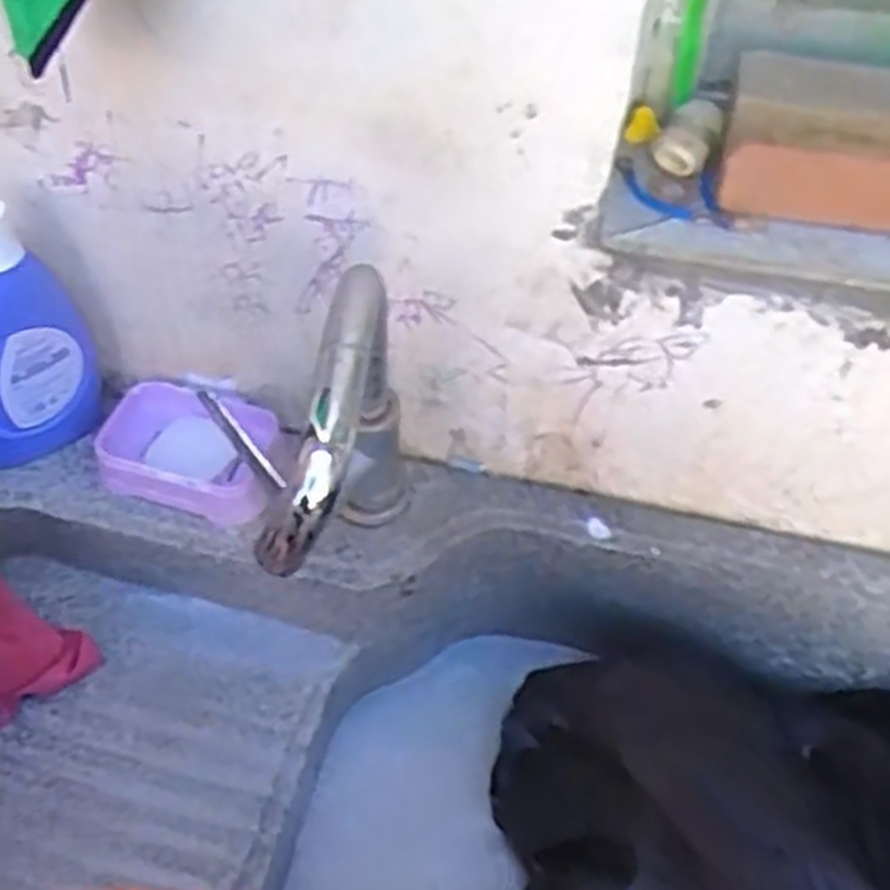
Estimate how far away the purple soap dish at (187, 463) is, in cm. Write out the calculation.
Opposite edges: (93, 442), (266, 495)
Real size ≈ 12.9 cm
Size in pixels = √((266 − 93)² + (495 − 442)²) = 181 px
Focal length ≈ 1020 px
Distance from the camera = focal length × real size ÷ size in pixels = 1020 × 12.9 ÷ 181 = 72.7 cm
